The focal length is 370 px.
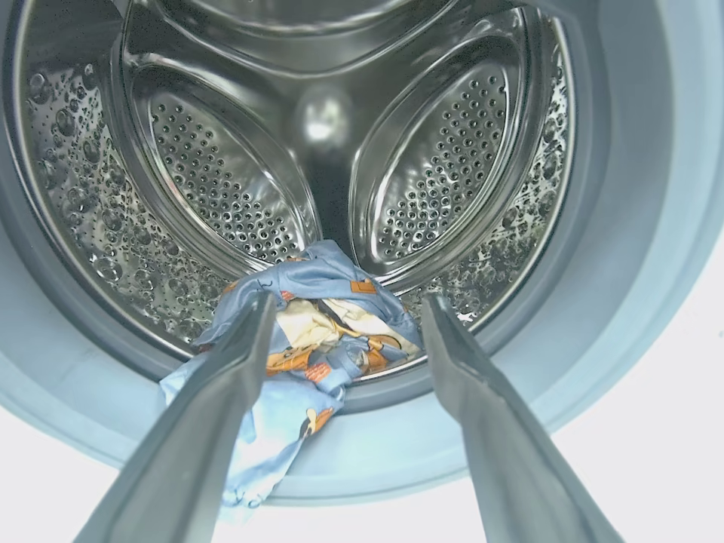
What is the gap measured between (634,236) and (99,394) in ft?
0.94

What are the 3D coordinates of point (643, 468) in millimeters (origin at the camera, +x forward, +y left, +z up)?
(197, -153, -108)

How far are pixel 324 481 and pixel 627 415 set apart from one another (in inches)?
6.61

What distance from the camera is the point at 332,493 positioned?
0.22m

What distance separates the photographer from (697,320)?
0.493 feet

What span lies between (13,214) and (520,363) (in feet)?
0.98

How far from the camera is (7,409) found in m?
0.19

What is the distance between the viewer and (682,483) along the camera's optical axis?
0.20 m

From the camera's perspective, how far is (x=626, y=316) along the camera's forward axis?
14.8 centimetres

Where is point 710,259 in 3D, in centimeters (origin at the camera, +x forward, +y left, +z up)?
(13.6, -13.2, 0.5)

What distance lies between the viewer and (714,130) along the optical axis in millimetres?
110

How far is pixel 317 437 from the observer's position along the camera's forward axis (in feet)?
0.78

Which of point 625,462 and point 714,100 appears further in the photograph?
point 625,462

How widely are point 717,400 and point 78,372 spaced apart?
340mm

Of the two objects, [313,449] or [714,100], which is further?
[313,449]

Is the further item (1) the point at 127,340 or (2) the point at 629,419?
(1) the point at 127,340

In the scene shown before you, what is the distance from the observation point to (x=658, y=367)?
0.17m

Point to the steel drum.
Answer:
[204, 150]
